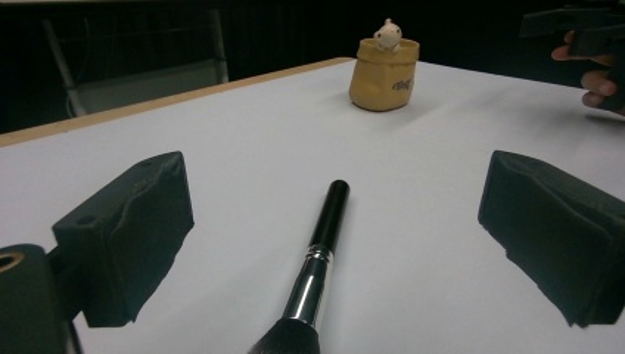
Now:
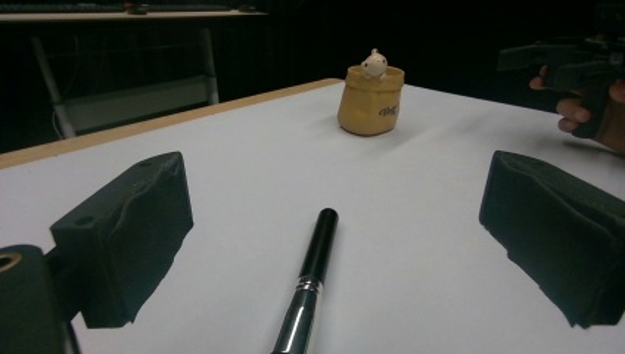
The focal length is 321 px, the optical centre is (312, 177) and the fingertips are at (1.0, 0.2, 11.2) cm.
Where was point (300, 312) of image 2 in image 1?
[309, 280]
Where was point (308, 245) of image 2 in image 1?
[318, 218]
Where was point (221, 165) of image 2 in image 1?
[230, 142]
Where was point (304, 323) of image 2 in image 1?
[314, 291]
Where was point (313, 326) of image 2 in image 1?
[322, 297]
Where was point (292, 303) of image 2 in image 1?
[301, 272]
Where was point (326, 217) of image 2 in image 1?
[337, 188]
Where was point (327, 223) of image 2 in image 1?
[339, 194]
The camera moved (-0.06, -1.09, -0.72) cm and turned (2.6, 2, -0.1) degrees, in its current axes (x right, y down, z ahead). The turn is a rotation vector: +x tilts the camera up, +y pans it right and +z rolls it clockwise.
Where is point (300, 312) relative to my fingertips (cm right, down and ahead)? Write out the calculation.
Same point in image 1: (309, 280)
Lens distortion: small
Corrected for the turn = (309, 280) rotated by (-2.6, -2, 0.1) degrees = (297, 296)
Parallax in y = 296 - 312 = -16 px
Pixels from centre = 296 - 177 = 119 px
Depth = (focal length × move down - pixels from centre × move ahead) / parallax = (321 × (-1.09) - 119 × (-0.72)) / (-16) = (-349.89 - (-85.68)) / (-16) = -264.21 / (-16) = 16.5 cm
Right of the camera = (x - centre x) × depth / focal length = (300 - 312) × 16.5 / 321 = -0.6 cm
Down from the camera = (y - centre y) × depth / focal length = (312 - 177) × 16.5 / 321 = 6.9 cm
From the fingertips = (right, down, depth) - fingertips = (-0.6, 6.9, 16.5) - (1.0, 0.2, 11.2) = (-1.6, 6.7, 5.3) cm
Between the fingers? no
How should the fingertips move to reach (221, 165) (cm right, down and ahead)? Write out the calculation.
Same point in image 1: (230, 142)
Lens distortion: small
Corrected for the turn = (230, 142) rotated by (-2.6, -2, 0.1) degrees = (218, 156)
Parallax in y = 156 - 165 = -9 px, too small to triangulate
Depth by eye ≈ 34.8 cm
Right of the camera = (x - centre x) × depth / focal length = (221 - 312) × 34.8 / 321 = -9.9 cm
Down from the camera = (y - centre y) × depth / focal length = (165 - 177) × 34.8 / 321 = -1.3 cm
From the fingertips = (right, down, depth) - fingertips = (-9.9, -1.3, 34.8) - (1.0, 0.2, 11.2) = (-10.9, -1.5, 23.6) cm
Between the fingers? no
